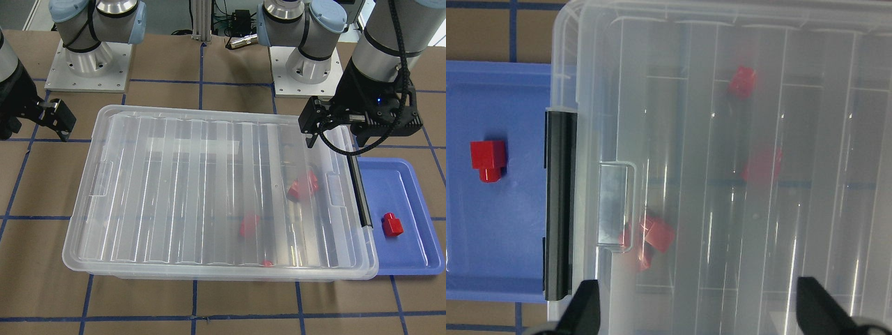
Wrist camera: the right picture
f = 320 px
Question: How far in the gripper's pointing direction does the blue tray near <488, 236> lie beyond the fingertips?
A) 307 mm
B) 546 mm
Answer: A

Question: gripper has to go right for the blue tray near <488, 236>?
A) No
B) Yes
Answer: A

